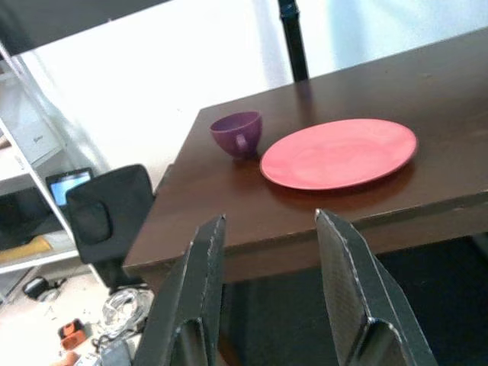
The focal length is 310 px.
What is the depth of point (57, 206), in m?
1.266
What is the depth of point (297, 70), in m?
1.042
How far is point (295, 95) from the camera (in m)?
0.793
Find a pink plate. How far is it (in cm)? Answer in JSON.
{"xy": [339, 152], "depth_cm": 46.7}
